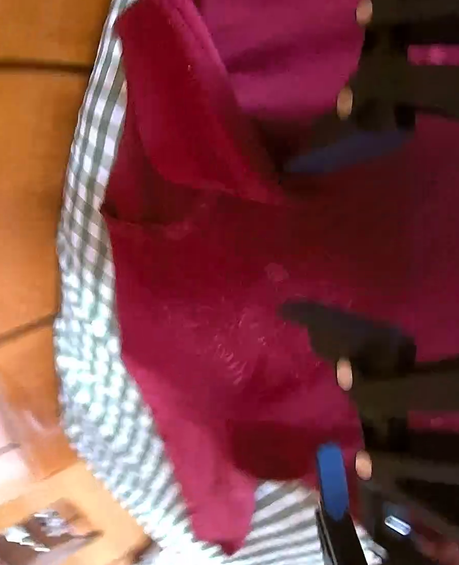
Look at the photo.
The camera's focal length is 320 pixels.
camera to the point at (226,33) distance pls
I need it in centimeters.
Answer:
14.9
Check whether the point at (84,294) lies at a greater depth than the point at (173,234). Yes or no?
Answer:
Yes
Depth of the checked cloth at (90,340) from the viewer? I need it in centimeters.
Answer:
39.0
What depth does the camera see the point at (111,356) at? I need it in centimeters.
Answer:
36.9
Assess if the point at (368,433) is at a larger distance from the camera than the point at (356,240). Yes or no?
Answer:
No
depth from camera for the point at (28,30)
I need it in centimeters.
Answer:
18.6
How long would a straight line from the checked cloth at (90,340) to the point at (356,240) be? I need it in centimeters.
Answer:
35.7
